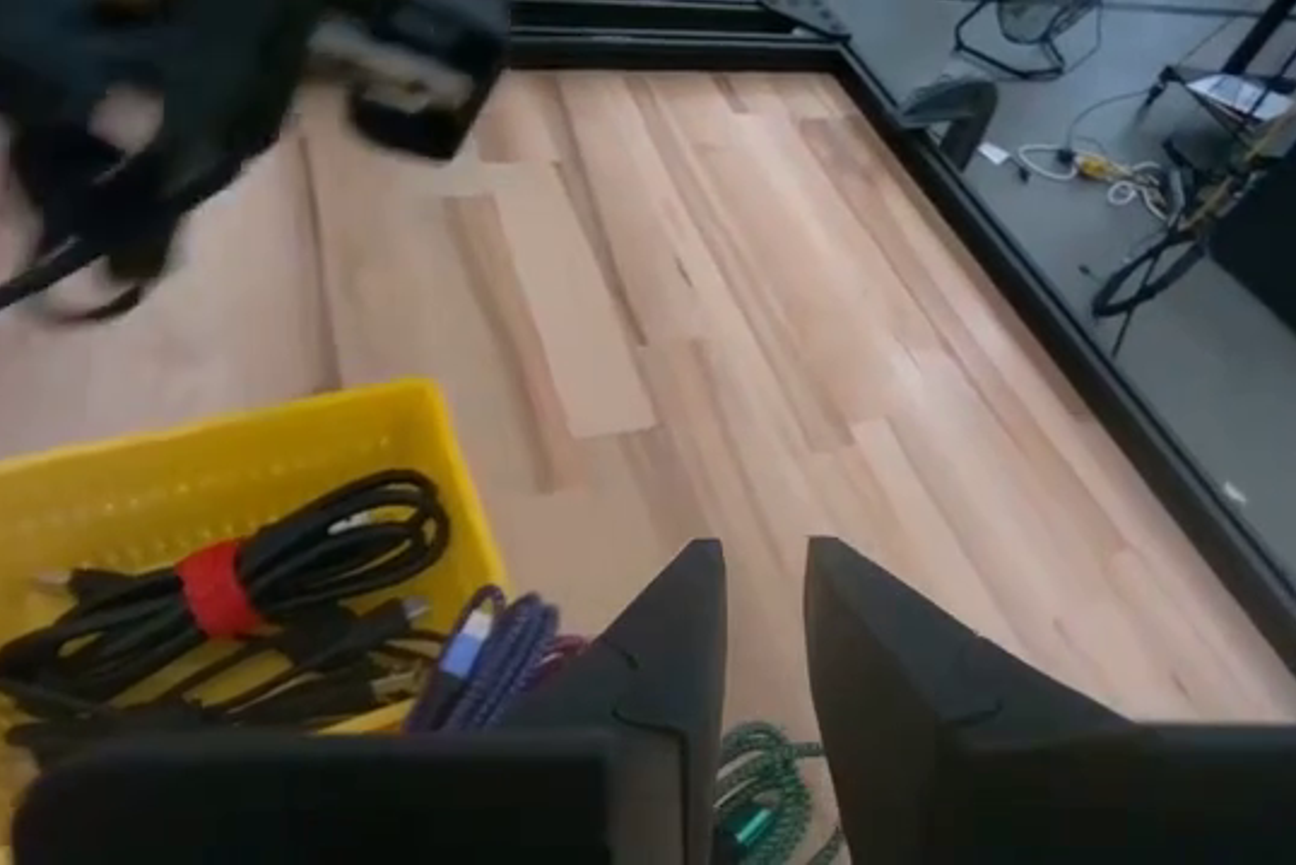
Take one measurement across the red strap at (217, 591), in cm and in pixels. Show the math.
True size ≈ 2.8 cm
Opposite edges: (207, 548), (228, 637)
Apparent size = √((228 − 207)² + (637 − 548)²) = 91 px
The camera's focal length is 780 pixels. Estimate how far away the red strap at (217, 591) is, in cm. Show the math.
Depth = focal length × true size / apparent size = 780 × 2.8 / 91 = 24.0 cm
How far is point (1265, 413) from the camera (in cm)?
187.5
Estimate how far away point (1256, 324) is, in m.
2.099
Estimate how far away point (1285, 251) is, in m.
2.087
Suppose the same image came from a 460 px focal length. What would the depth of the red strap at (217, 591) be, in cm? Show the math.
Depth = focal length × true size / apparent size = 460 × 2.8 / 91 = 14.2 cm
